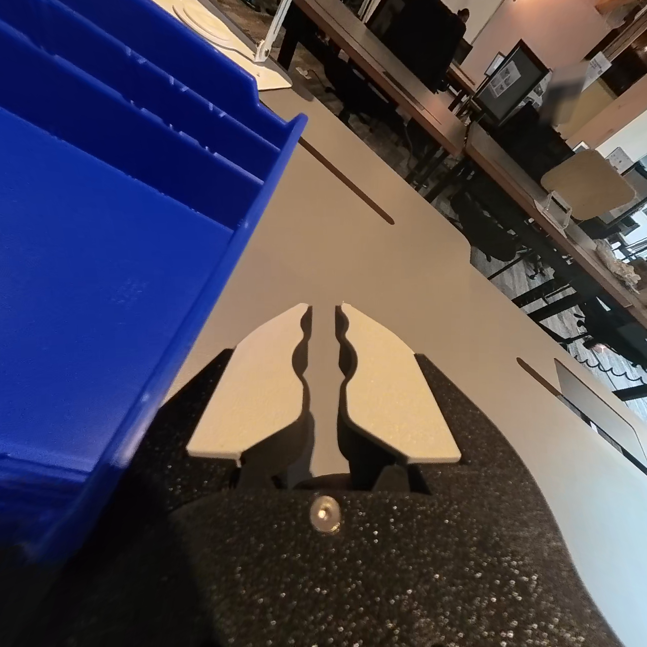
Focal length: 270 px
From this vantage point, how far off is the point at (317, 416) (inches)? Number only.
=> 7.5
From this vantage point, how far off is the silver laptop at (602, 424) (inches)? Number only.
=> 19.7
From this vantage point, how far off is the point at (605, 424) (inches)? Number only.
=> 19.9
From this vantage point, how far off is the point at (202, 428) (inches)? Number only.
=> 2.6
